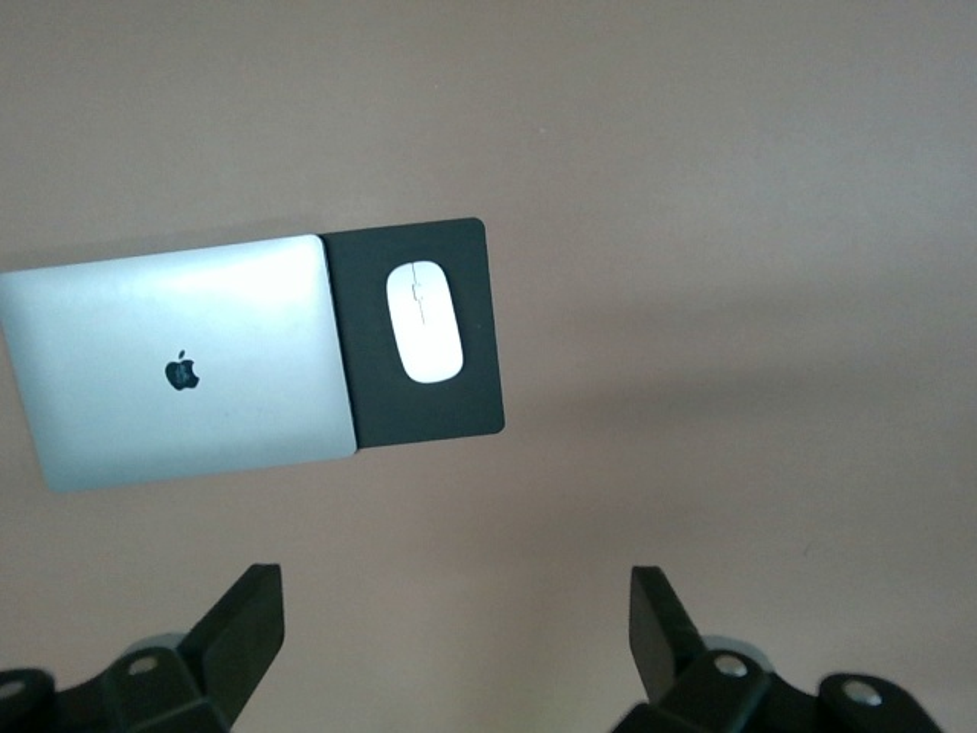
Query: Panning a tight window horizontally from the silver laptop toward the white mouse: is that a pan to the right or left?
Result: right
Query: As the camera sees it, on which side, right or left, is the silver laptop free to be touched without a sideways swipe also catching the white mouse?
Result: left
